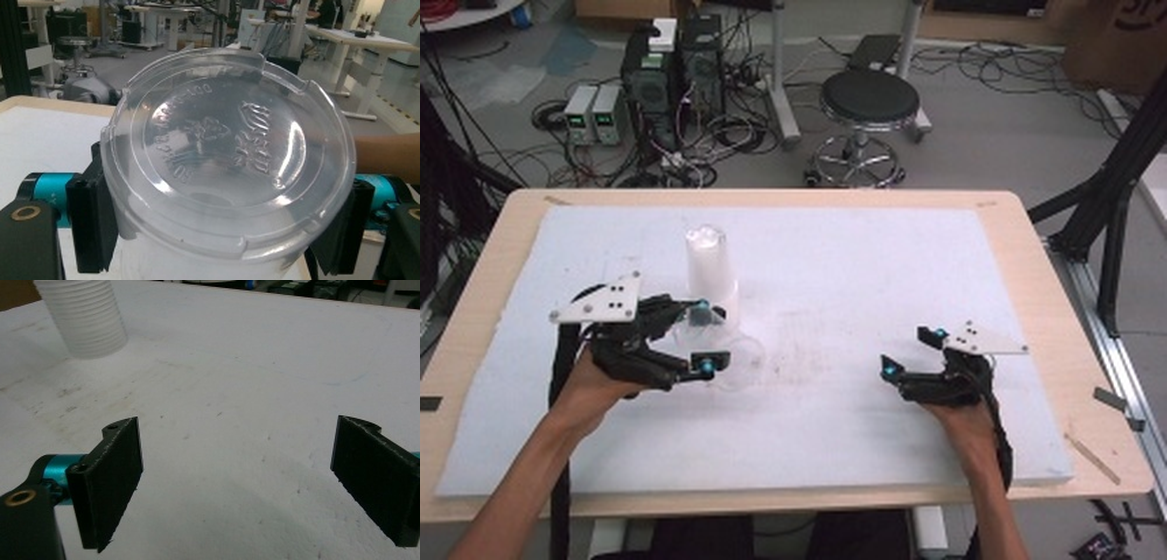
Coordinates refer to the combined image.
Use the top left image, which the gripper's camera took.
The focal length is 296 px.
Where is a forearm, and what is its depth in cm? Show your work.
Location: (415, 158)
Opposite edges: (411, 133), (411, 182)
Size in pixels = 182 − 133 = 49 px
True size ≈ 6.1 cm
Depth = focal length × true size / size in pixels = 296 × 6.1 / 49 = 36.8 cm
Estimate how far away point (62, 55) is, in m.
3.06
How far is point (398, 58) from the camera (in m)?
4.68
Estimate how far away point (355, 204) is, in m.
0.08
